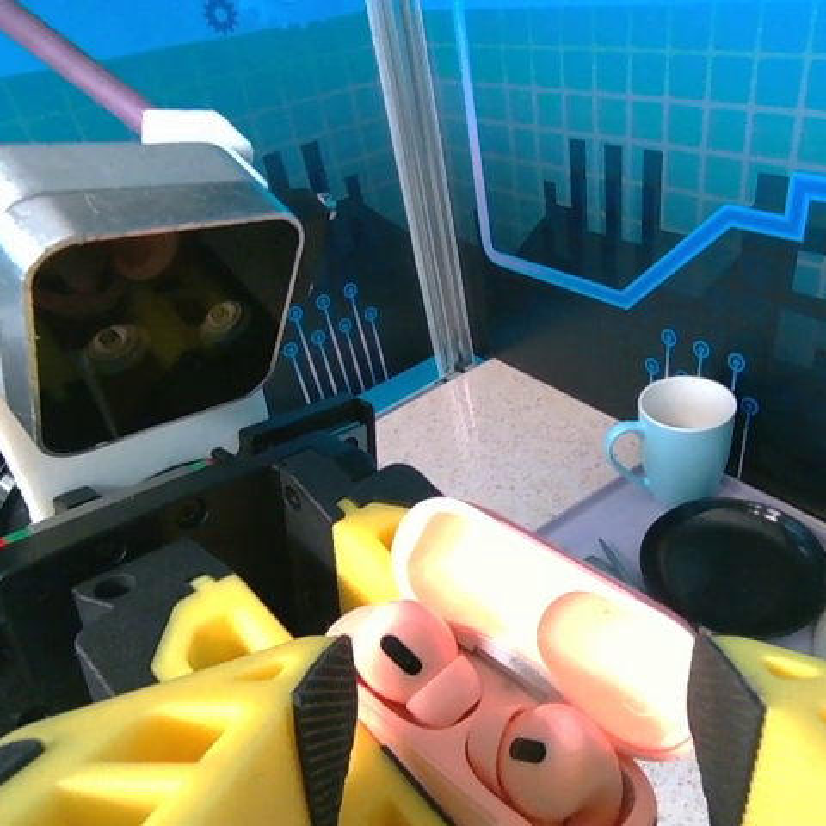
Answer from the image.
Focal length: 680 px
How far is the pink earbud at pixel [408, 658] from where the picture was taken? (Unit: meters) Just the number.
0.101

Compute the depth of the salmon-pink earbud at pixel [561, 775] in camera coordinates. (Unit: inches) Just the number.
3.6

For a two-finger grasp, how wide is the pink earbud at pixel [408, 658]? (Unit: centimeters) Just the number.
1.4

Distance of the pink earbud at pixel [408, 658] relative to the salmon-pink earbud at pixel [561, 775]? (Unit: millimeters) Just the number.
27

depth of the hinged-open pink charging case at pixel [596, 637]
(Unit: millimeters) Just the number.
104

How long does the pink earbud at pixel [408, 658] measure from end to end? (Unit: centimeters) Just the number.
2.1

